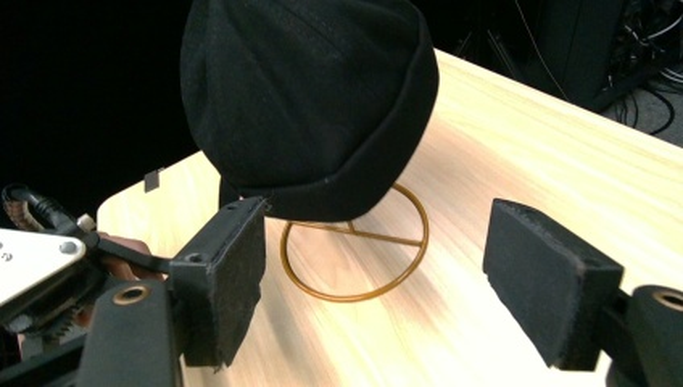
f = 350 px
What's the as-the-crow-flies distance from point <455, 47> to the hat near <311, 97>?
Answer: 148.6 centimeters
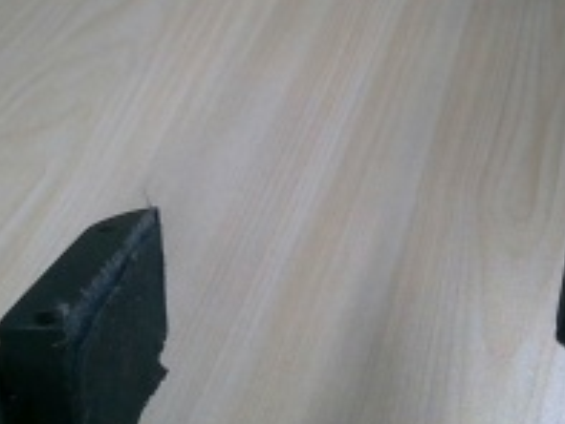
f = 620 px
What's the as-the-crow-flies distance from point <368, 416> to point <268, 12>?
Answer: 17.4 centimeters
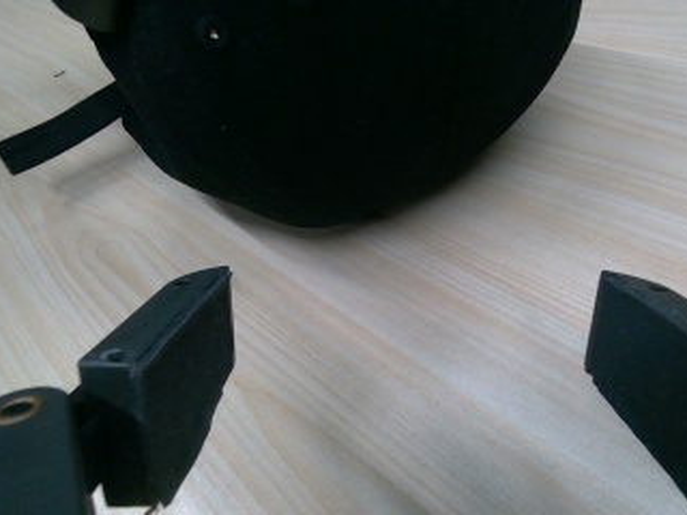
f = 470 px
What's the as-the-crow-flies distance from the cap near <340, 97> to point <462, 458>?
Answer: 10.4 centimeters
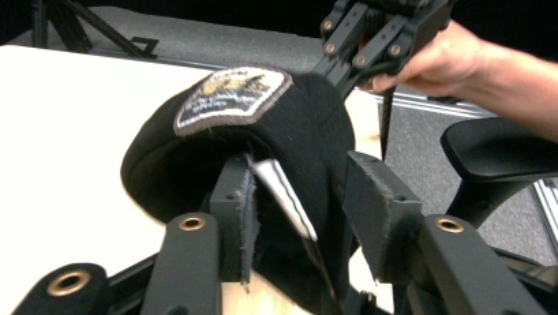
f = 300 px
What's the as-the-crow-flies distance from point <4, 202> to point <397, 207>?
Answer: 40.5 centimeters
